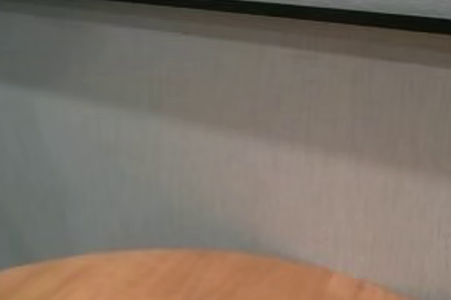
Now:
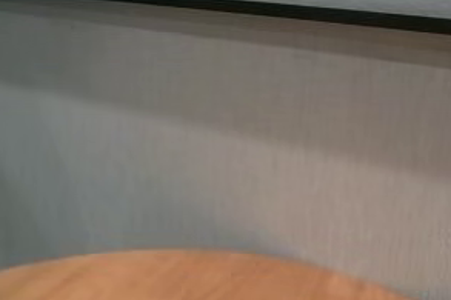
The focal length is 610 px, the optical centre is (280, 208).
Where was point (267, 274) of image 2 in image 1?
[266, 274]
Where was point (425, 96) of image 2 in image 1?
[425, 96]
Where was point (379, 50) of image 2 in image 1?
[379, 50]
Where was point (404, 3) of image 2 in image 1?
[404, 4]
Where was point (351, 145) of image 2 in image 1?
[351, 145]
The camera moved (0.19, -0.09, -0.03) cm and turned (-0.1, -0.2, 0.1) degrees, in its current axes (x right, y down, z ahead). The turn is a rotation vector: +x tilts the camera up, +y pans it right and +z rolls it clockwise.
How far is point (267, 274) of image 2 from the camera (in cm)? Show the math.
In image 1: (266, 274)
Lens distortion: small
Corrected for the turn = (266, 274) rotated by (0.1, 0.2, -0.1) degrees = (268, 273)
Disparity in x = 268 − 267 = 1 px, too small to triangulate
Estimated depth ≈ 59.2 cm
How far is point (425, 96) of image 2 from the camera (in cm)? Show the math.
In image 1: (425, 96)
Lens distortion: small
Corrected for the turn = (425, 96) rotated by (0.1, 0.2, -0.1) degrees = (427, 95)
Disparity in x = 427 − 425 = 2 px, too small to triangulate
Estimated depth ≈ 49.6 cm
